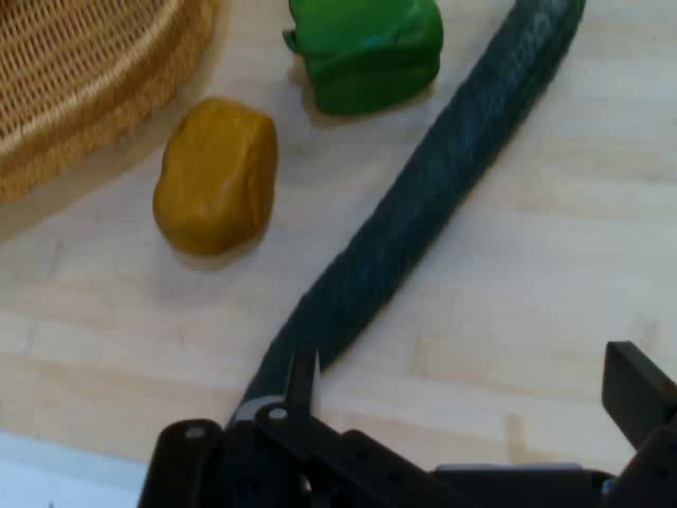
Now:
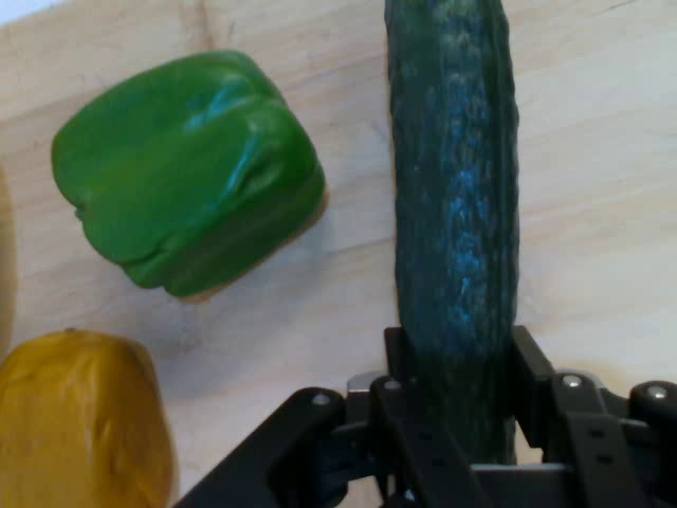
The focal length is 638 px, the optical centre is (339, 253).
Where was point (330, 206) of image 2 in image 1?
[432, 97]
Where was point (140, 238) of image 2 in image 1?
[326, 43]
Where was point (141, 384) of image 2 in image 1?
[273, 155]
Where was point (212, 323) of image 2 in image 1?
[327, 144]
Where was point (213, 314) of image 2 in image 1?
[330, 139]
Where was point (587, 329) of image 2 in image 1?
[569, 220]
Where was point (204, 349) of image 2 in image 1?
[315, 158]
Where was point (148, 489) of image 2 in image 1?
[255, 212]
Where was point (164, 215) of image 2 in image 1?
[346, 34]
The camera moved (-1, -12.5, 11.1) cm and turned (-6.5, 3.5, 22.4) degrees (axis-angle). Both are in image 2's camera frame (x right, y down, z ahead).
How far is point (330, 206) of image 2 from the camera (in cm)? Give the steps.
Same point in image 1: (432, 97)
Lens distortion: small
Corrected for the turn = (432, 97) rotated by (6.5, -3.5, -22.4) degrees = (313, 3)
Parallax in y = 3 - 206 = -203 px
Pixels from centre = 3 - 253 = -250 px
Depth = (focal length * move down - pixels from centre * move ahead) / parallax = (638 * (-12.5) - (-250) * 11.1) / (-203) = (-7975 - (-2775)) / (-203) = -5200 / (-203) = 25.6 cm
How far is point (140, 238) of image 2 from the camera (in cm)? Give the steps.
Same point in image 1: (326, 43)
Lens distortion: small
Corrected for the turn = (326, 43) rotated by (6.5, -3.5, -22.4) degrees = (189, -11)
Parallax in y = -11 - 238 = -249 px
Pixels from centre = -11 - 253 = -264 px
Depth = (focal length * move down - pixels from centre * move ahead) / parallax = (638 * (-12.5) - (-264) * 11.1) / (-249) = (-7975 - (-2930.4)) / (-249) = -5044.6 / (-249) = 20.3 cm
